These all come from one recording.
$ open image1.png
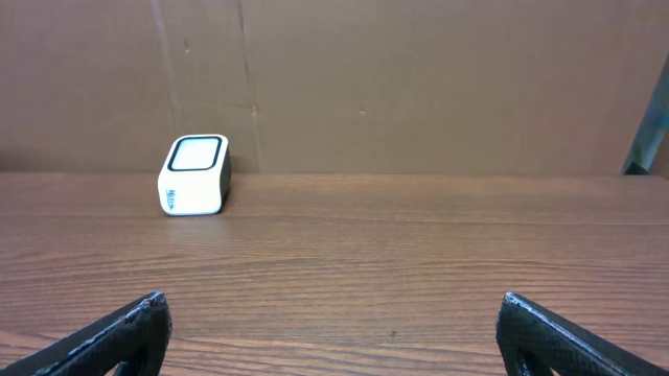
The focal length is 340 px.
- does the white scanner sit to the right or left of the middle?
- Left
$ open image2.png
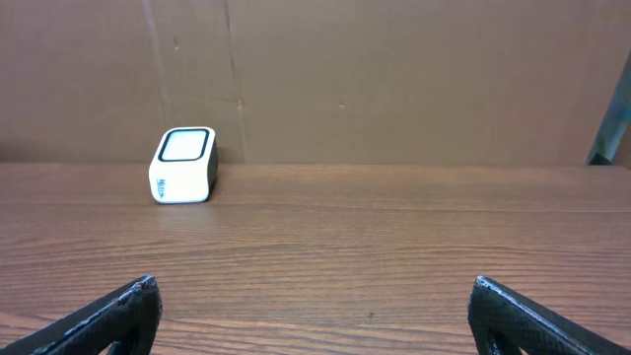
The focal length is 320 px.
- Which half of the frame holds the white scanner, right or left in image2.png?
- Left
